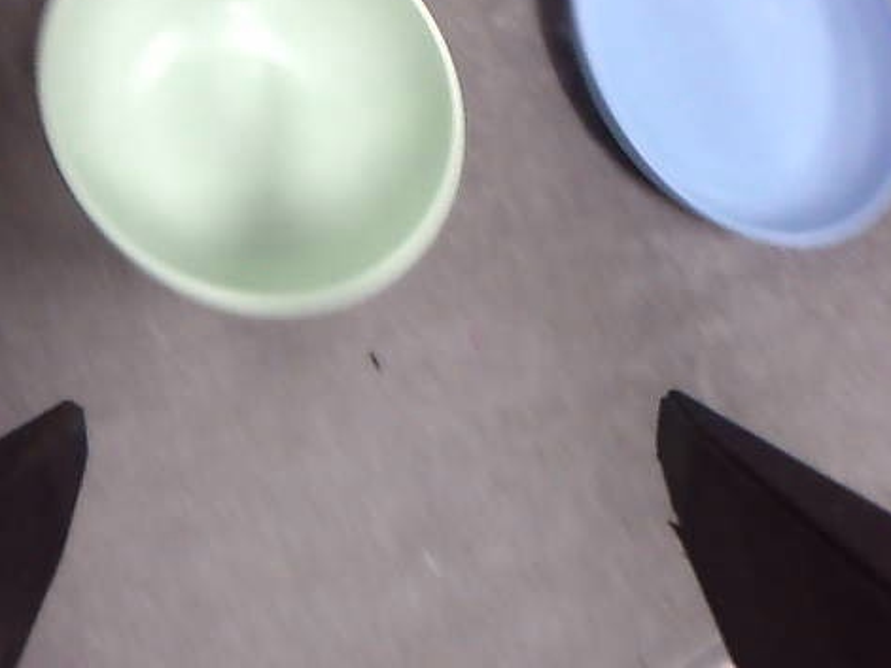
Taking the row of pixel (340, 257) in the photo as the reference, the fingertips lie below it.
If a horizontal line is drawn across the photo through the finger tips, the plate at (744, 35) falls above it.
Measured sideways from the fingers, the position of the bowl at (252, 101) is 4.7 cm to the left.
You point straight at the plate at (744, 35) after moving 18.3 cm to the right and 0.5 cm up.
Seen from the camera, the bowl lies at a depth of 31.8 cm.
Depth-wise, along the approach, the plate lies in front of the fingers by 32.9 cm.
